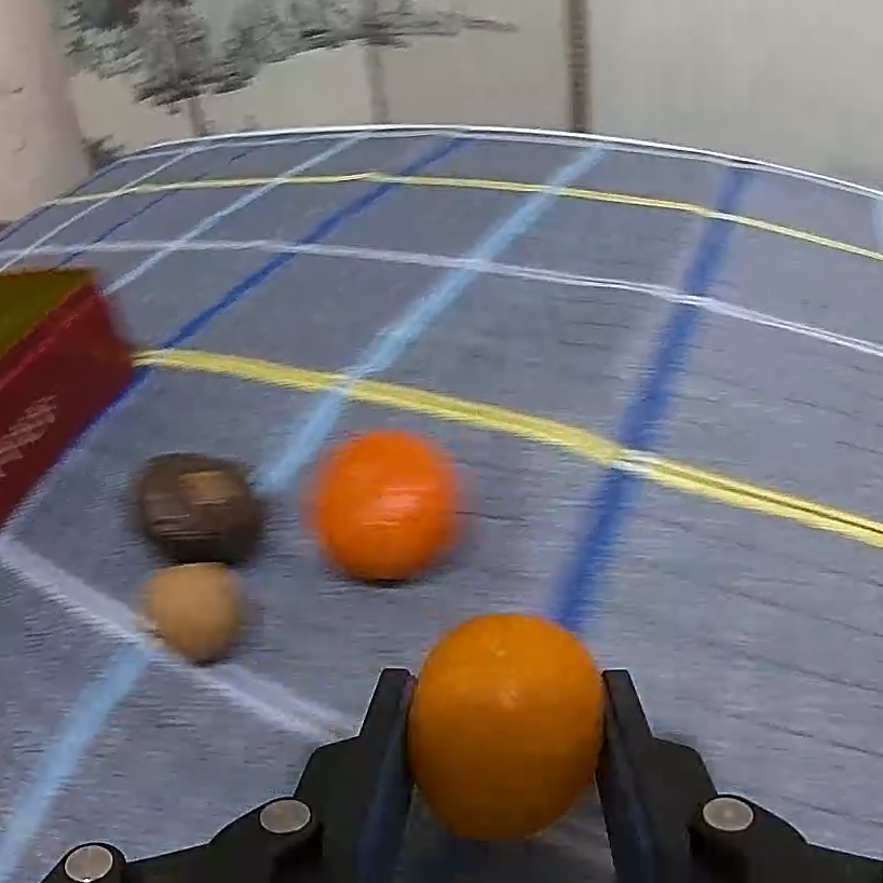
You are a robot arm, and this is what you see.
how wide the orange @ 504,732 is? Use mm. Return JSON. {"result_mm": 30}
